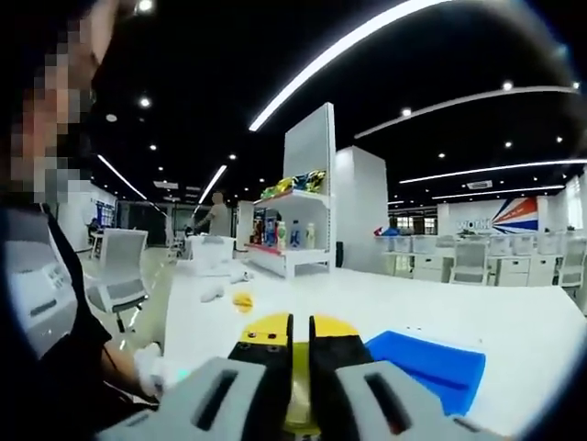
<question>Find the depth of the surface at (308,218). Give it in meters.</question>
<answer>1.453 m</answer>
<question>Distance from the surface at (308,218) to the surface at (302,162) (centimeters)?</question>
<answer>53.5 cm</answer>
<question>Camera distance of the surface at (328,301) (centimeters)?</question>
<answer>73.1 cm</answer>
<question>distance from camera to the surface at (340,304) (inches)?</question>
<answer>27.4 in</answer>
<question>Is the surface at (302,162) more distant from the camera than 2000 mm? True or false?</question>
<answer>false</answer>
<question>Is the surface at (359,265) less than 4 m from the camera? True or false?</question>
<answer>true</answer>
